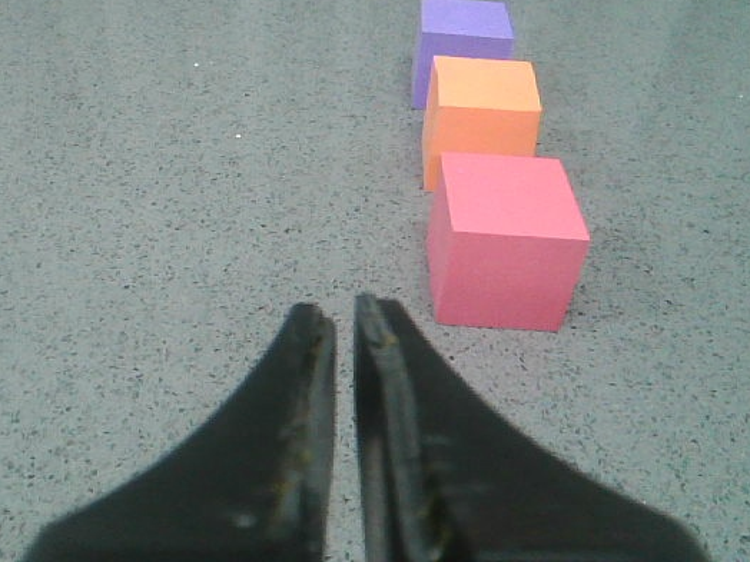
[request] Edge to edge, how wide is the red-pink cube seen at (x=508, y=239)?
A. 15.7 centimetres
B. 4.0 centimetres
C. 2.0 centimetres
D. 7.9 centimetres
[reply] D
